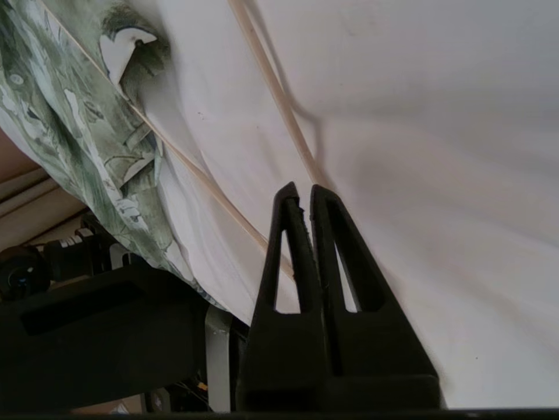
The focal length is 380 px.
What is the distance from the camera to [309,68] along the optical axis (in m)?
0.131

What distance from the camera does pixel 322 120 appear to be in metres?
0.140

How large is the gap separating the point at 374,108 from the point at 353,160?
0.075 feet

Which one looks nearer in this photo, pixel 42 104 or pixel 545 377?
pixel 545 377

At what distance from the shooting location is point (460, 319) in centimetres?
14.8

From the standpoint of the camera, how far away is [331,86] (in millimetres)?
129

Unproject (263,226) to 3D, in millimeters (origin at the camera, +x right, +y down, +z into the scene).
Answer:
(-9, 9, 206)

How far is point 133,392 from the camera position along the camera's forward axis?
468 millimetres

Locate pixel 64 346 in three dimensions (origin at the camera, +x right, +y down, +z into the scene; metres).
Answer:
(-0.241, 0.152, 0.411)

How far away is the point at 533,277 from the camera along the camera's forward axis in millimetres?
120

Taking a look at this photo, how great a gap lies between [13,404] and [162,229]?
10.76 inches

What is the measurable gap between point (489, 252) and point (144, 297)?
0.464 meters

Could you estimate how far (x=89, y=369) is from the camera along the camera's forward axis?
0.426 meters

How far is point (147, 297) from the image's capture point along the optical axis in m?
0.501

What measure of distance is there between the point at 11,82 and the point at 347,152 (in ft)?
1.283

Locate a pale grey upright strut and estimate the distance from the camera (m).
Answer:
(218,359), 0.452 m

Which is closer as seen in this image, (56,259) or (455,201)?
(455,201)

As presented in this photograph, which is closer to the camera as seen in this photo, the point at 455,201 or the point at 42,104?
the point at 455,201
